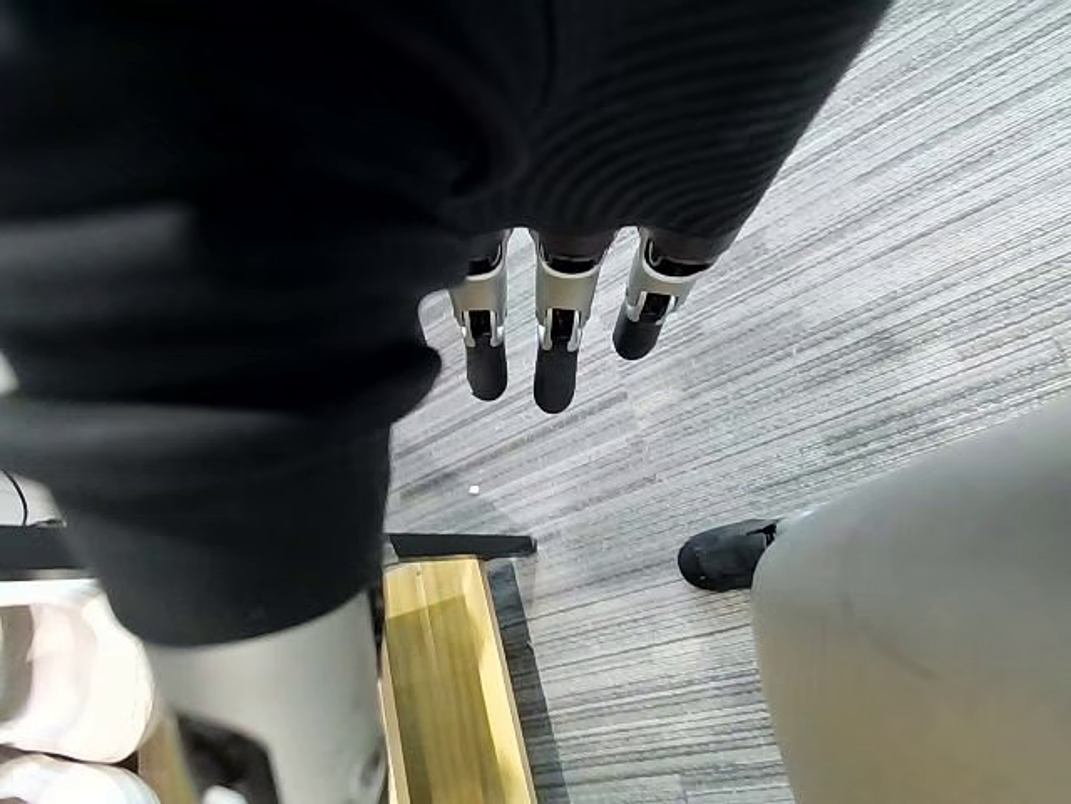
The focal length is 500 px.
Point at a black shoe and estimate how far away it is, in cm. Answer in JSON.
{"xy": [720, 556], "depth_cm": 51.8}
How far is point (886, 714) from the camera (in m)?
0.117
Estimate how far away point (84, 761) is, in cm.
25.6
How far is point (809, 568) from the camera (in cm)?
15.1
